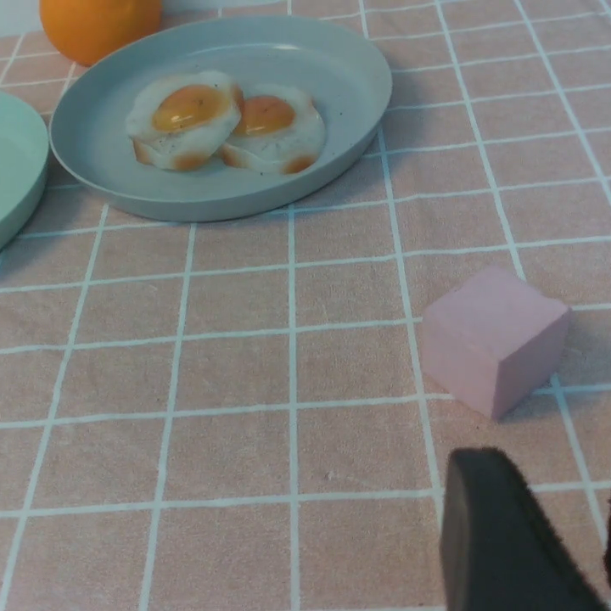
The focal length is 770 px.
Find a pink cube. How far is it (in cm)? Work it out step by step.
Location: (492, 329)
Edge pixels: (430, 304), (550, 374)
Size in the image = sqrt((550 - 430)**2 + (374 - 304)**2) = 139 px
Physical size ~ 5.0 cm
Distance = focal length * physical size / size in the image = 770 * 5.0 / 139 = 27.7 cm
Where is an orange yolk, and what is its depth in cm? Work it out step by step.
Location: (194, 104)
Edge pixels: (152, 119), (224, 95)
Size in the image = sqrt((224 - 152)**2 + (119 - 95)**2) = 76 px
Physical size ~ 4.2 cm
Distance = focal length * physical size / size in the image = 770 * 4.2 / 76 = 42.6 cm
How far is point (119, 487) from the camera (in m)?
0.276
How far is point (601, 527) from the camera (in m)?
0.239
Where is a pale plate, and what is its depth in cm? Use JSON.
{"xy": [299, 52], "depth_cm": 47.0}
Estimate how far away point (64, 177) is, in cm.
42.1
